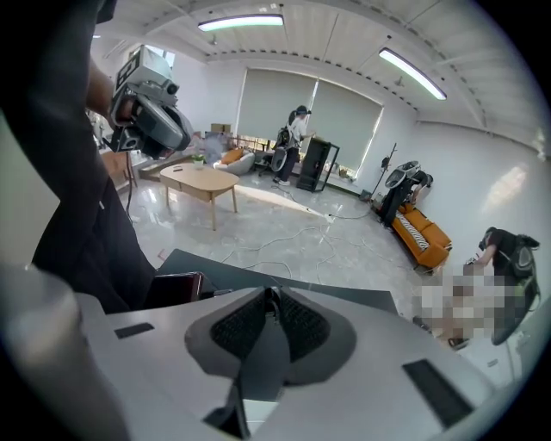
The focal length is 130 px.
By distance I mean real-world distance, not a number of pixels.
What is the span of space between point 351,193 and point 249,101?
3435mm

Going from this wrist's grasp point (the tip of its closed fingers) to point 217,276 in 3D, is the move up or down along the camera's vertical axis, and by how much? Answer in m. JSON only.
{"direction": "down", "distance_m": 0.041}

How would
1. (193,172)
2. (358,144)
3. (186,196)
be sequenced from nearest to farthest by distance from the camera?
1. (193,172)
2. (186,196)
3. (358,144)

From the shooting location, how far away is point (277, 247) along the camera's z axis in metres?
1.275

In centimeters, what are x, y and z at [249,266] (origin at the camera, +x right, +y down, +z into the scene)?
(-22.0, 38.1, 104.1)

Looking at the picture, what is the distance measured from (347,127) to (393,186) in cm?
168.4

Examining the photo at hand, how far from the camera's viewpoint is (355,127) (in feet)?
7.674

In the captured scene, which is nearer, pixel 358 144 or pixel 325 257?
pixel 325 257

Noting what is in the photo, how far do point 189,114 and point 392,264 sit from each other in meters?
5.229

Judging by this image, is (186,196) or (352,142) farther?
(352,142)

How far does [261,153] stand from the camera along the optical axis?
100.85 inches

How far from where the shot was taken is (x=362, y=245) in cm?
161.5

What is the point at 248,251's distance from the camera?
1154 millimetres

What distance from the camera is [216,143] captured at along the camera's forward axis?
8.023 ft

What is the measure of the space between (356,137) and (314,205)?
211.1 cm

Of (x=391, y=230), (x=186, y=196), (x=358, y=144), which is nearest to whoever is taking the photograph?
(x=186, y=196)

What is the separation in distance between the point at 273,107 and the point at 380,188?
326.3cm

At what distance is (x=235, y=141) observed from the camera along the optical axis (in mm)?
2891

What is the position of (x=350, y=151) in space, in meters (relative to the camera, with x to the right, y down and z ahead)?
(1.802, -1.675, 2.639)

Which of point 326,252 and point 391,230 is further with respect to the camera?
point 391,230

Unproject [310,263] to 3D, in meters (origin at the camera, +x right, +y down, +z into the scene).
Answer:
(0.336, 0.416, 1.199)

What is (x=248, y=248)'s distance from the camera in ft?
3.890

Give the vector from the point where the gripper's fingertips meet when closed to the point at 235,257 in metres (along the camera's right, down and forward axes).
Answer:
(-0.340, 0.260, 0.971)

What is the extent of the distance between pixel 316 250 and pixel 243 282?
1278mm

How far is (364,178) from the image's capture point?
2839mm

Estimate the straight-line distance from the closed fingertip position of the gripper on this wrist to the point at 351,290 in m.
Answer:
0.220

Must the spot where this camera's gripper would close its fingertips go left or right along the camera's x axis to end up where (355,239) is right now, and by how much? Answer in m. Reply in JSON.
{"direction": "right", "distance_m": 1.139}
